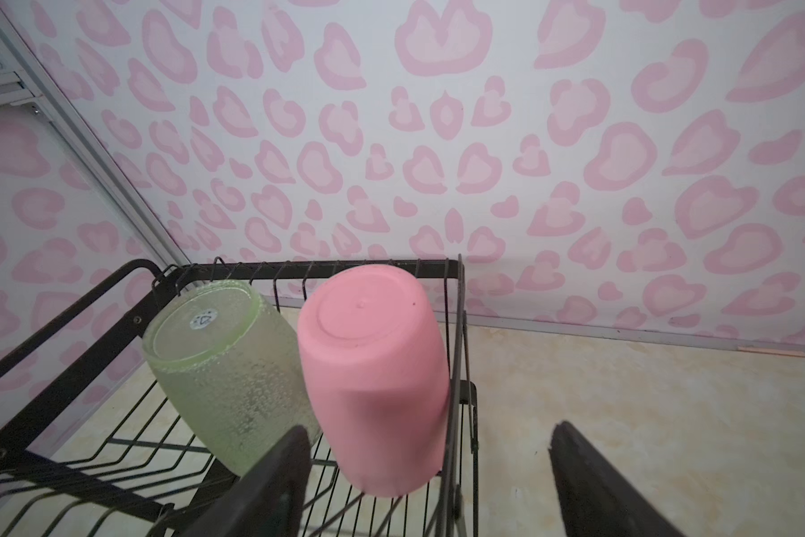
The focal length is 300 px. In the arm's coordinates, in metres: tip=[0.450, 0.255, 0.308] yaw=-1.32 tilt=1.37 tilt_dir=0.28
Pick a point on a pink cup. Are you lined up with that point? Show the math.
Pink cup: at (372, 381)
Spot straight below the gripper: (435, 478)
Gap right in the picture: about -0.021 m
Gap up in the picture: about 0.026 m
Picture right, in the arm's axes = (cos(yaw), sin(yaw)) = (cos(-1.32), sin(-1.32)) = (0.248, -0.969)
Picture up, in the arm's axes = (-sin(yaw), cos(yaw)) = (0.969, 0.248)
Move = gap right * picture right + gap up * picture up = -0.021 * (0.248, -0.969) + 0.026 * (0.969, 0.248) = (0.020, 0.027) m
Goal = tip + move = (0.450, 0.255) + (0.020, 0.027) = (0.470, 0.282) m
Distance to move = sqrt(0.020^2 + 0.027^2) = 0.034 m
Lined up (within 0.02 m)? 0.034 >= 0.02, so no
